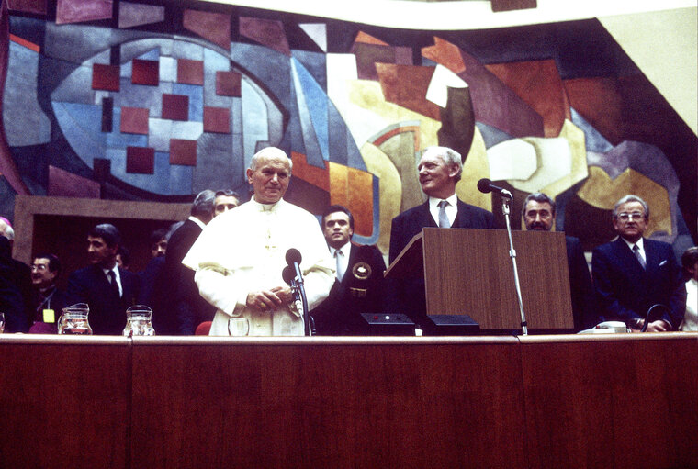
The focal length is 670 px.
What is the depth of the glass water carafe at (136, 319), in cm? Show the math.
Edge pixels: (122, 332), (155, 332)
True size parallel to the image plane ≈ 11.2 cm
Apparent size = 155 - 122 = 33 px
Distance from the camera = focal length * true size / apparent size = 670 * 11.2 / 33 = 227.4 cm
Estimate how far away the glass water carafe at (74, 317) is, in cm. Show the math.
Edge pixels: (57, 329), (91, 329)
True size parallel to the image plane ≈ 11.8 cm
Apparent size = 91 - 57 = 34 px
Distance from the camera = focal length * true size / apparent size = 670 * 11.8 / 34 = 232.5 cm
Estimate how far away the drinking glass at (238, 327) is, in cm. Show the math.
Edge pixels: (227, 327), (249, 327)
True size parallel to the image plane ≈ 6.9 cm
Apparent size = 249 - 227 = 22 px
Distance from the camera = focal length * true size / apparent size = 670 * 6.9 / 22 = 210.1 cm
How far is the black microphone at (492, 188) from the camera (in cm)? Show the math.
Edge pixels: (476, 185), (512, 195)
True size parallel to the image plane ≈ 15.5 cm
Apparent size = sqrt((512 - 476)^2 + (195 - 185)^2) = 37 px
Distance from the camera = focal length * true size / apparent size = 670 * 15.5 / 37 = 280.7 cm
